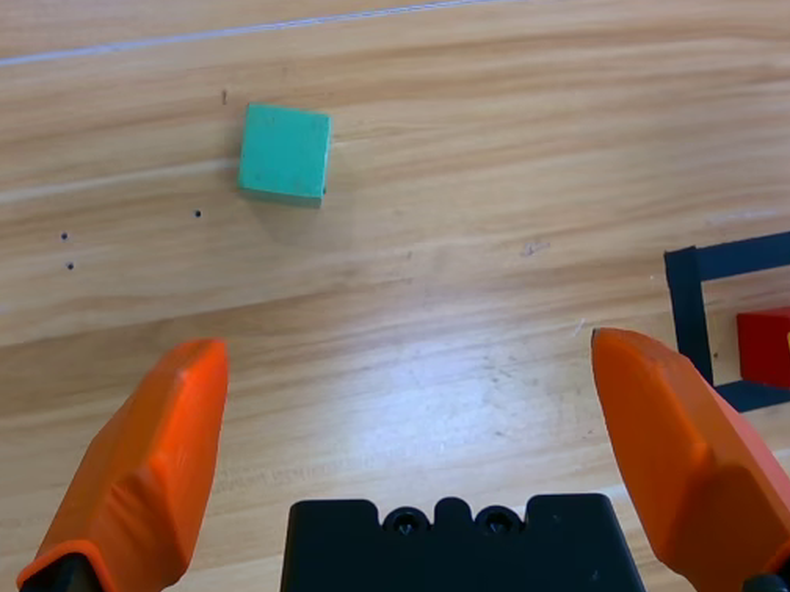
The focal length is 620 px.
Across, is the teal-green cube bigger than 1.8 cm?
Yes
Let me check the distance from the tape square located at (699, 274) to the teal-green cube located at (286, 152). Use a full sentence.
As the crow flies, the tape square to the teal-green cube is 24.8 cm.
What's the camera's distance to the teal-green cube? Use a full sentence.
Along the camera's viewing axis, the teal-green cube is 29.0 cm out.
